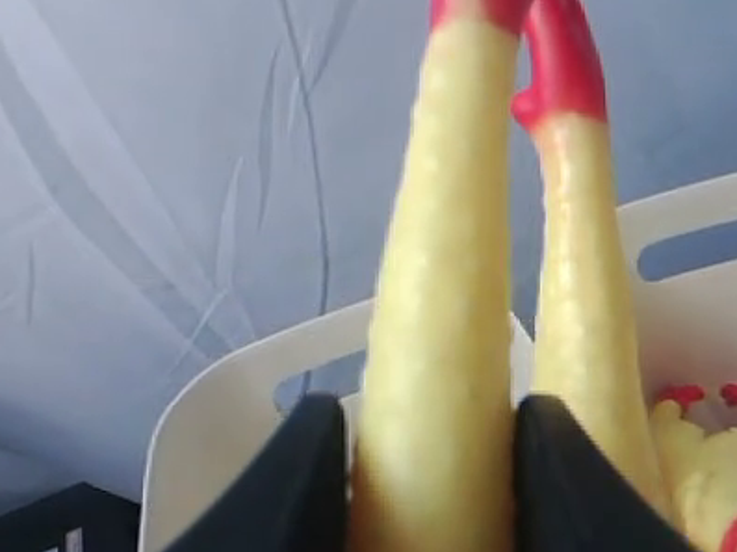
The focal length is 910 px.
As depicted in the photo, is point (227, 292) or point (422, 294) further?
point (227, 292)

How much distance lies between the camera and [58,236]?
0.596 m

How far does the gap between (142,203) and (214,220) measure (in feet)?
0.153

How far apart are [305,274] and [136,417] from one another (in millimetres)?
178

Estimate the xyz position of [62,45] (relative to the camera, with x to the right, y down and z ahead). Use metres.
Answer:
(-0.171, -0.129, 0.519)

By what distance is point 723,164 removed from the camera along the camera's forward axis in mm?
677

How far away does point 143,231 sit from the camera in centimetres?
60.1

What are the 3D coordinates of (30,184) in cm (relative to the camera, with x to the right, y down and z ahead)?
(-20.4, -5.6, 56.9)

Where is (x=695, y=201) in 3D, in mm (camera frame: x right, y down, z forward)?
(166, -38, 455)

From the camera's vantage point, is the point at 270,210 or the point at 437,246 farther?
the point at 270,210

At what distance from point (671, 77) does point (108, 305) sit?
417 millimetres

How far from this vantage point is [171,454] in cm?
42.2

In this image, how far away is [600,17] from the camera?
58.2 centimetres

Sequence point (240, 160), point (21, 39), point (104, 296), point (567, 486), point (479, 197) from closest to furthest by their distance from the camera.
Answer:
point (567, 486), point (479, 197), point (21, 39), point (240, 160), point (104, 296)

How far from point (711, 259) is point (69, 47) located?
378 mm

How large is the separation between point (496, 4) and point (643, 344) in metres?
0.419

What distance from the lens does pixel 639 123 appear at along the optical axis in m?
0.638

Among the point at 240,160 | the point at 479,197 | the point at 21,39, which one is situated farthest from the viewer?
the point at 240,160

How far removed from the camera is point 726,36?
0.609 meters

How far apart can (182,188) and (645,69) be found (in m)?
0.321

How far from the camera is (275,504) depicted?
8.9 cm

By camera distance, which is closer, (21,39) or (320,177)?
(21,39)

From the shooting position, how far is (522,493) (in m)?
0.104
